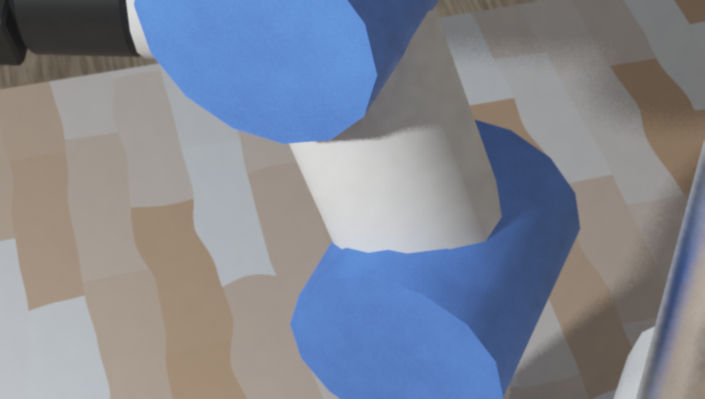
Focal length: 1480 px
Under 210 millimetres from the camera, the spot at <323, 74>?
no
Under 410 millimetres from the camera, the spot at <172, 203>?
no
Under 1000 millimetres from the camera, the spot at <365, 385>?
yes
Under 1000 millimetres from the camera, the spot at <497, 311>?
yes
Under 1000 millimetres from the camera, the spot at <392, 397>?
yes
